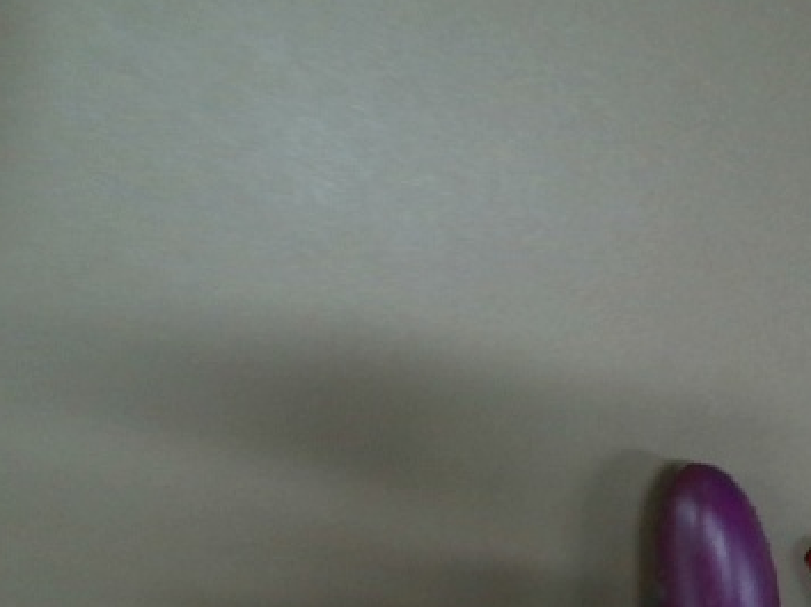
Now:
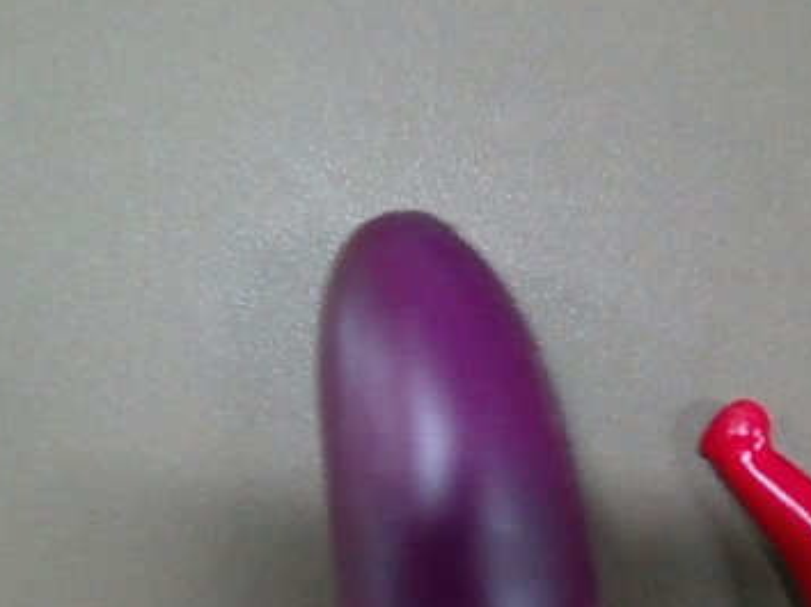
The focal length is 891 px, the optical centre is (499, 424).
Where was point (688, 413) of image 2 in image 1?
[802, 539]
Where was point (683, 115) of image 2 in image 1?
out of view
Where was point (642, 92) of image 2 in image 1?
[792, 379]
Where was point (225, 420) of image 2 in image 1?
[571, 549]
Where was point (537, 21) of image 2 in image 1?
[742, 341]
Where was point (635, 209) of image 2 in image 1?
[784, 440]
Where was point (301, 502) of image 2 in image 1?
[607, 590]
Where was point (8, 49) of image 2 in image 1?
[461, 351]
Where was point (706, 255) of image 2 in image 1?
out of view
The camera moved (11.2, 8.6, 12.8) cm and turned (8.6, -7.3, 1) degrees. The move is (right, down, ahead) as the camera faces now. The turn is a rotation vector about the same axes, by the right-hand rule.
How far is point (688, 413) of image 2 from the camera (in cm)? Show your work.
Match in image 1: (802, 539)
Lens distortion: small
With the camera's turn undone = (802, 539) rotated by (-8.6, 7.3, -1) degrees = (951, 682)
Parallax in y = 682 - 413 = 269 px
Pixels from centre = 682 - 424 = 258 px
Depth = (focal length * move down - pixels from centre * move ahead) / parallax = (891 * 8.6 - 258 * 12.8) / 269 = (7662.6 - 3302.4) / 269 = 4360.2 / 269 = 16.2 cm
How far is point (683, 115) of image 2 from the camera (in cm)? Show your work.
Match in image 1: out of view, so can't triangulate
Depth ≈ 15.9 cm
